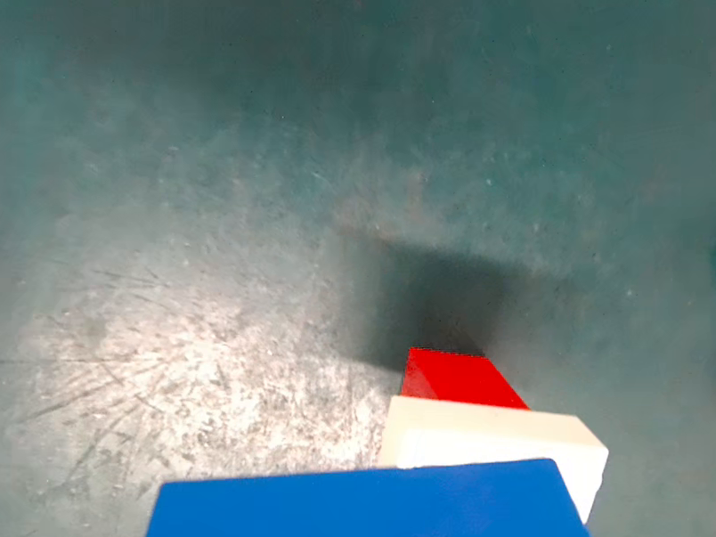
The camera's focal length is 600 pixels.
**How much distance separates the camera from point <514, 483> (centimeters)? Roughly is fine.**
9 cm

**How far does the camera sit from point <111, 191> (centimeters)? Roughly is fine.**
19 cm

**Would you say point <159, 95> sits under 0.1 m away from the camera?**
no

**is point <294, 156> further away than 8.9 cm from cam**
yes

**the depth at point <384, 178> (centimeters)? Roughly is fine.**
20 cm

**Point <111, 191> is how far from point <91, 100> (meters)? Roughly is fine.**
0.03 m

